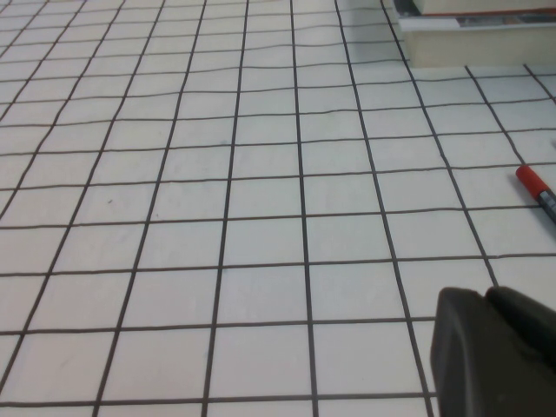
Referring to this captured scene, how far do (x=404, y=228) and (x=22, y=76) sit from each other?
0.439 metres

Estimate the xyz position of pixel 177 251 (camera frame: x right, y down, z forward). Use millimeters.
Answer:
(-65, 24, 335)

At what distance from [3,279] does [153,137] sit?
6.39 inches

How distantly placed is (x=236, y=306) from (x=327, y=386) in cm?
7.1

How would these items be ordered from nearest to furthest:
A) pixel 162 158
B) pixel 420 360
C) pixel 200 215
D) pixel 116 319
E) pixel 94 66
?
pixel 420 360
pixel 116 319
pixel 200 215
pixel 162 158
pixel 94 66

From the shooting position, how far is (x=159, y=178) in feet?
1.299

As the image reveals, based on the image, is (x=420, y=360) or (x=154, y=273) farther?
(x=154, y=273)

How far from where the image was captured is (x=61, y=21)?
662 millimetres

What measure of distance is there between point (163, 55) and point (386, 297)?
1.263ft

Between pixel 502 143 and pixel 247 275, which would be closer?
pixel 247 275

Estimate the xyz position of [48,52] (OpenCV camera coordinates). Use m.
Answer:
(-0.256, -0.178, 0.589)

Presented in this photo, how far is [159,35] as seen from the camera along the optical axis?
0.597m

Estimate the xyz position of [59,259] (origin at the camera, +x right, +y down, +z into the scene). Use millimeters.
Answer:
(-142, 29, 343)

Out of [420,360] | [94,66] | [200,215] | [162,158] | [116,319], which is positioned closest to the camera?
[420,360]

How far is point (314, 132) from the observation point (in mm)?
423

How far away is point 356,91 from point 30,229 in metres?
0.283

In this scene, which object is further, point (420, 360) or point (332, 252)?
point (332, 252)

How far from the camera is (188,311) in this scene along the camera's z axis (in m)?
0.298

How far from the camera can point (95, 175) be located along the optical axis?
40.7 cm

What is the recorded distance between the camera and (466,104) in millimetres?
432

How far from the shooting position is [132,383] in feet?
0.877

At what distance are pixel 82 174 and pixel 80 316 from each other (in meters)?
0.143

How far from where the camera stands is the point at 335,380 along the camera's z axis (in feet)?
0.833
